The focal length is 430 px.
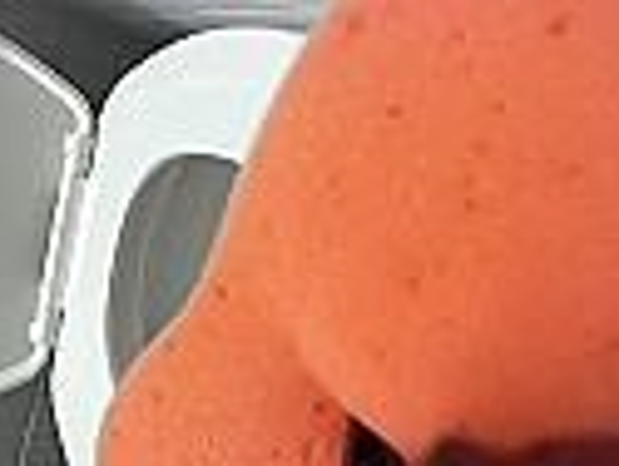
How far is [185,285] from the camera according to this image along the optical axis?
446 mm

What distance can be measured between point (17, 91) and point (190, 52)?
19.5 cm

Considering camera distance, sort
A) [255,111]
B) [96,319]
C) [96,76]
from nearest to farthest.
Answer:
[255,111] → [96,319] → [96,76]

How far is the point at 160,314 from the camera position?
437mm

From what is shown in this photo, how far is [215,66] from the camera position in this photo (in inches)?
11.88

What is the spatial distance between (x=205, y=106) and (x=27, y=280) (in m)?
0.27

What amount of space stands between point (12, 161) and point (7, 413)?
21.21 inches

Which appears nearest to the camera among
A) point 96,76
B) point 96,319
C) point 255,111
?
point 255,111

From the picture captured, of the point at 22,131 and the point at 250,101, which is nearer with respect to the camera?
the point at 250,101

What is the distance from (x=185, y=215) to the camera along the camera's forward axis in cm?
42.9

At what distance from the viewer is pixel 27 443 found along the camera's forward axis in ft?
2.49

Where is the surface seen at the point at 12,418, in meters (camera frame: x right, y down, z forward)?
(-0.502, 0.315, 0.730)

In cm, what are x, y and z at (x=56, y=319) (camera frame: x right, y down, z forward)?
(-24.7, 8.5, 42.5)

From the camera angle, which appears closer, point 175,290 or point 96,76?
point 175,290

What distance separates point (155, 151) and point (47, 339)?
0.23 meters

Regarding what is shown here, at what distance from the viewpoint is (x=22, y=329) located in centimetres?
42.4

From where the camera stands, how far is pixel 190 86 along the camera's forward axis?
320mm

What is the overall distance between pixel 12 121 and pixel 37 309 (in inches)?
7.11

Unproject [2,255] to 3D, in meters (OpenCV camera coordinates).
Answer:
(-0.289, 0.021, 0.408)

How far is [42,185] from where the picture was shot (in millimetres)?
417

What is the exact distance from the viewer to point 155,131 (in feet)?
1.14

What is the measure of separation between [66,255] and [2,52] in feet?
0.61
